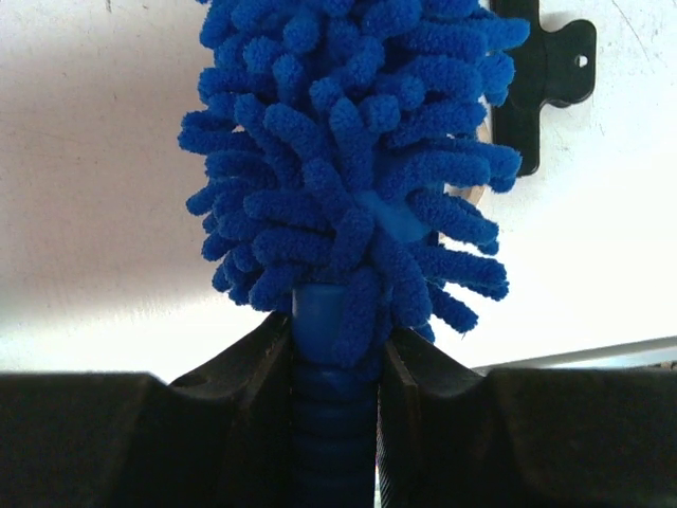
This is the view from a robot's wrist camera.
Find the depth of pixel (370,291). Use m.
Around 0.105 m.
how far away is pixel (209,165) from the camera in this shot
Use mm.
Around 117 mm.
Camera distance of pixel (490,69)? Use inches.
Around 4.1 in.
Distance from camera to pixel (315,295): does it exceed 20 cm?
No.
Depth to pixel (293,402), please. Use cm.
Around 11.0 cm.
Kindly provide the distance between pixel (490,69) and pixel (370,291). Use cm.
Around 6.4 cm.
